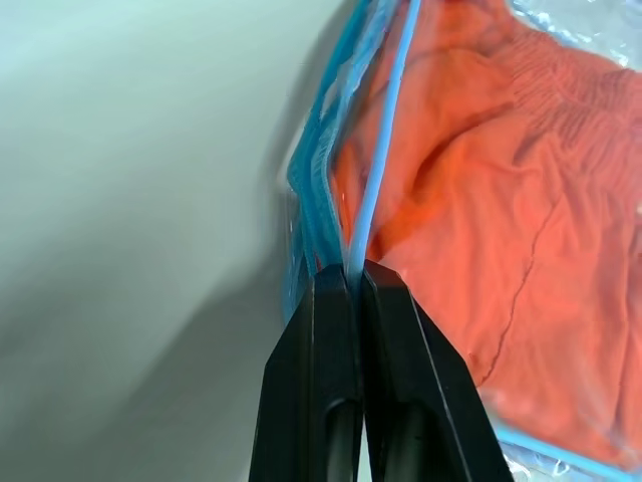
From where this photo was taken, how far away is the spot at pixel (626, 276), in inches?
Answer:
The camera is 6.5 inches from the spot at pixel (626, 276).
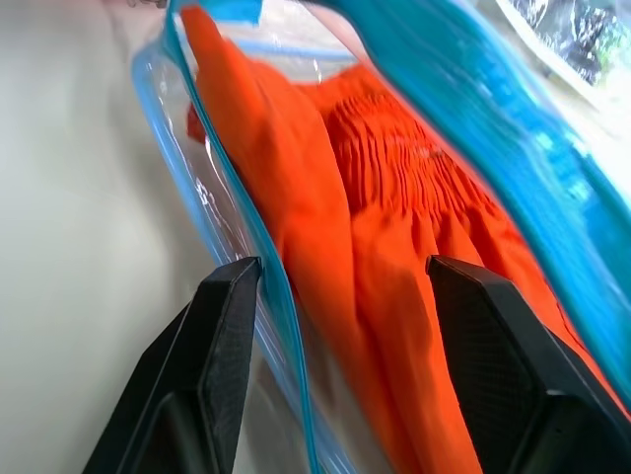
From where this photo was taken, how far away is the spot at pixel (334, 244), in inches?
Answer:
The camera is 4.3 inches from the spot at pixel (334, 244).
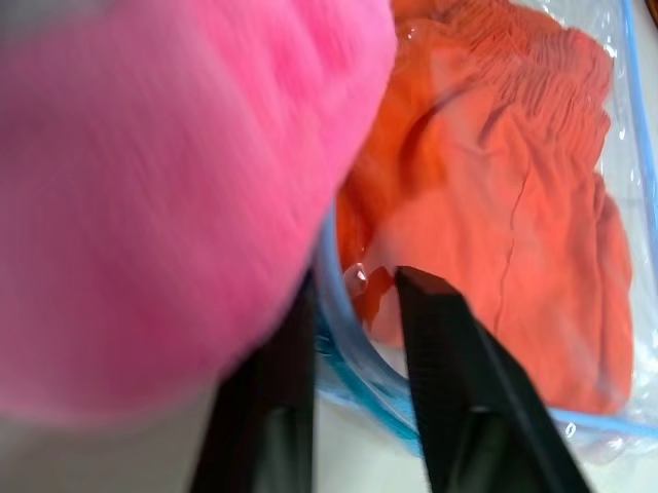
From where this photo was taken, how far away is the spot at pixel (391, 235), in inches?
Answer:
The camera is 4.3 inches from the spot at pixel (391, 235).
